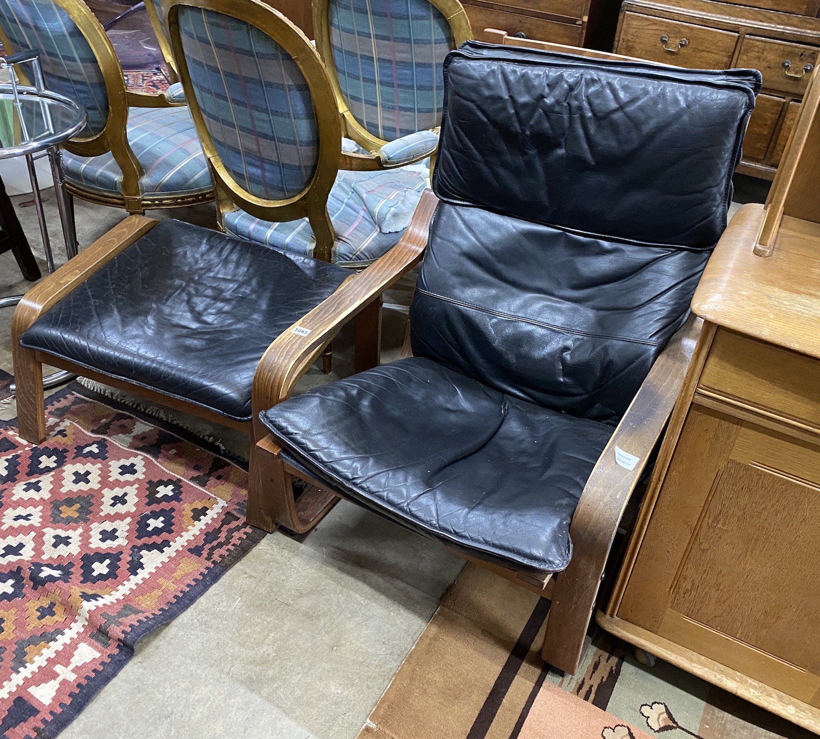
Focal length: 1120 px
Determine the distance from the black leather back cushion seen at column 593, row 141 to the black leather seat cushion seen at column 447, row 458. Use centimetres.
61.8
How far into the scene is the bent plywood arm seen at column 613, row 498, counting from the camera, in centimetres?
176.6
